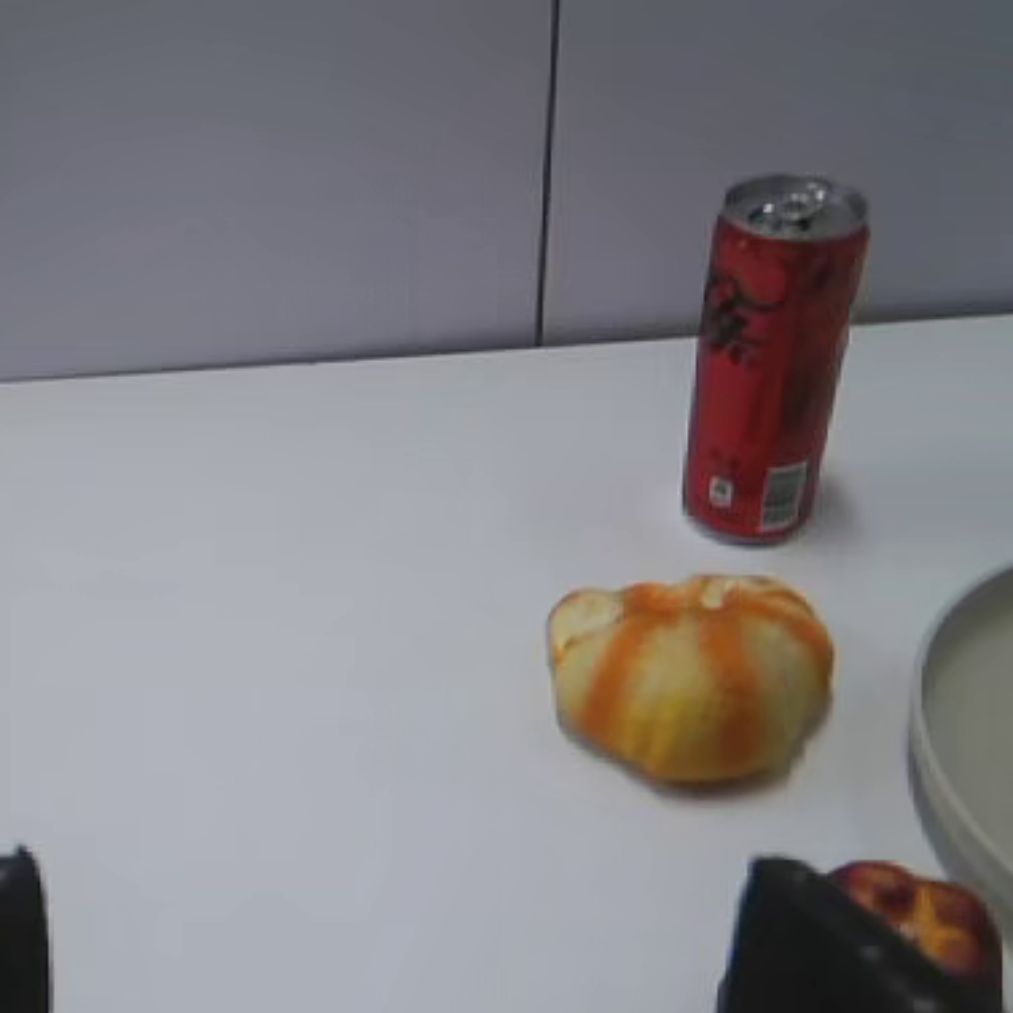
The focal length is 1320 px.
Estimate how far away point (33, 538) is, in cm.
59.2
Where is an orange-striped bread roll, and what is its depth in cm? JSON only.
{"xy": [697, 678], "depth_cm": 44.4}
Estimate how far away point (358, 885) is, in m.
0.438
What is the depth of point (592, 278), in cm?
68.2
